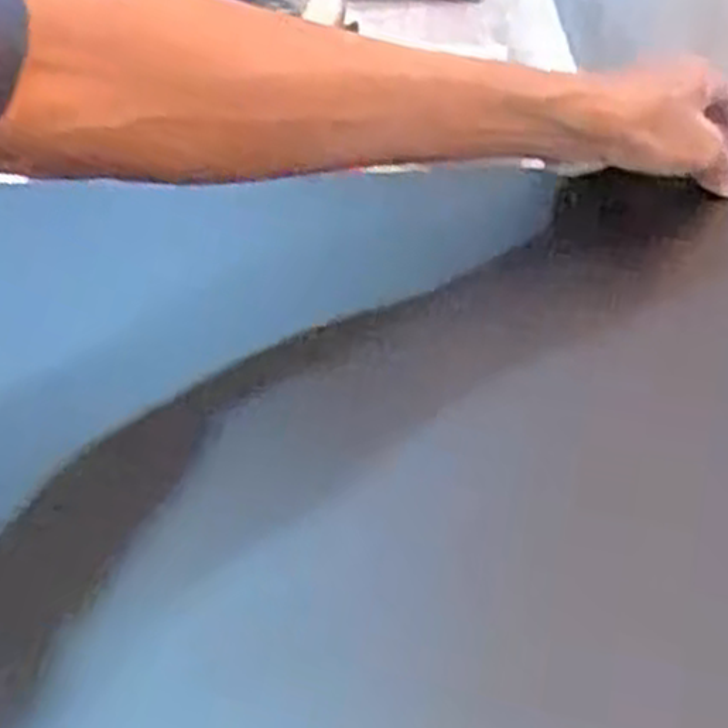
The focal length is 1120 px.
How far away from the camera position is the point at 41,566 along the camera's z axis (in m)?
0.522

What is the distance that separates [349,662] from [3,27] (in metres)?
0.319

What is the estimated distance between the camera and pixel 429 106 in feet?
1.553

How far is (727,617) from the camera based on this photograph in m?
0.499

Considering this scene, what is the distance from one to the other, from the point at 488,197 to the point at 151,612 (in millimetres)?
266

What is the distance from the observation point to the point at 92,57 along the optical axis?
0.377m

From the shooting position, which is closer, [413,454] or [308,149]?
[308,149]

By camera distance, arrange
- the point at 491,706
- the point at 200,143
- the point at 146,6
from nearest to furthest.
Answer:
the point at 146,6 → the point at 200,143 → the point at 491,706

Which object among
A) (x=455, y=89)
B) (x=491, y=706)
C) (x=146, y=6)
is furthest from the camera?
(x=491, y=706)

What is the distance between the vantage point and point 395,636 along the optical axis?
1.723 feet

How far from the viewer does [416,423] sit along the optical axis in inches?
20.21

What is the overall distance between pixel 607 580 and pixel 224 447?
17.7 centimetres

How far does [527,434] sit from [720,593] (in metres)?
0.102

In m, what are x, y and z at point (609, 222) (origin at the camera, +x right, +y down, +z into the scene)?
(0.129, -0.075, 0.591)

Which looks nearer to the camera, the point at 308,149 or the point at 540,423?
the point at 308,149

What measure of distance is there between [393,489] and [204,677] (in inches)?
4.79

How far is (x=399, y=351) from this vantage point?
20.75 inches

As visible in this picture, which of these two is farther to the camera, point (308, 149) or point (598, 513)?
point (598, 513)

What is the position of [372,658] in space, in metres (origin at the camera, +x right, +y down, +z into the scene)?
(0.003, 0.129, 0.528)

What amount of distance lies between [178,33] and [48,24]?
0.045 metres

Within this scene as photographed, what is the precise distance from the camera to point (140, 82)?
390mm

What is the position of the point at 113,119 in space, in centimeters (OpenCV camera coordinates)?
(-9.0, -8.8, 39.5)

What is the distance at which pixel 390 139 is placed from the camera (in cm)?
47.7
